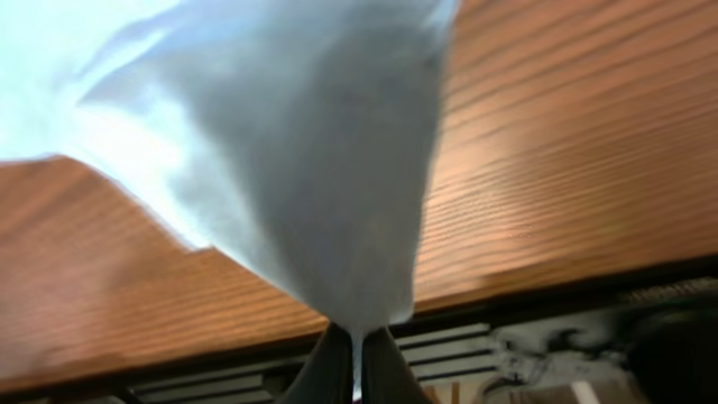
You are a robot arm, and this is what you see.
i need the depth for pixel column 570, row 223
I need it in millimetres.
Roughly 210 mm.

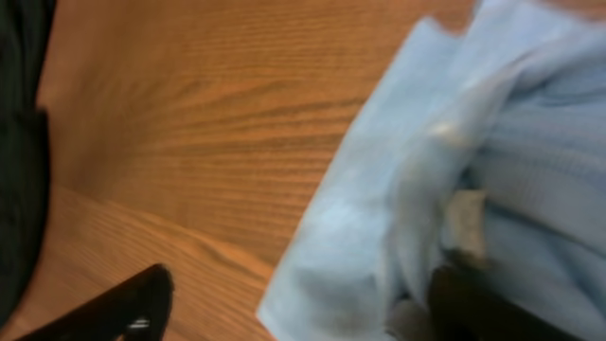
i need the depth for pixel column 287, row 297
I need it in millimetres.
Roughly 190 mm.

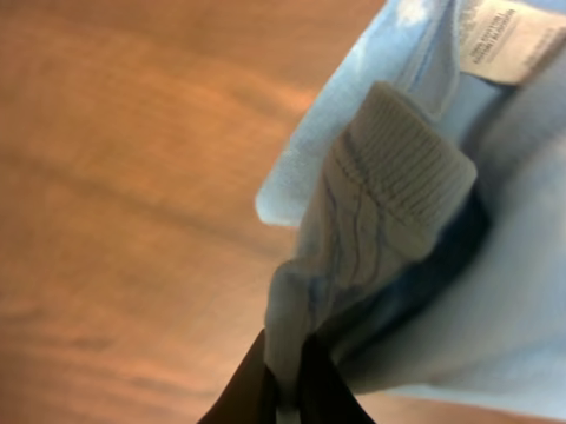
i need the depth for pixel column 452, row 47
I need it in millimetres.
Roughly 147 mm.

